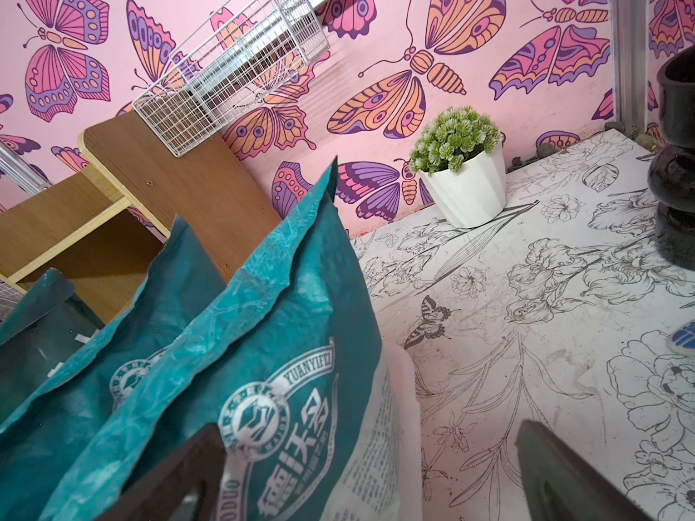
Input: In gripper coordinates, how is the teal bag at (27, 441) offset from the fingertips (centimeters)?
Output: Left 15.0 cm; down 3.4 cm; forward 2.3 cm.
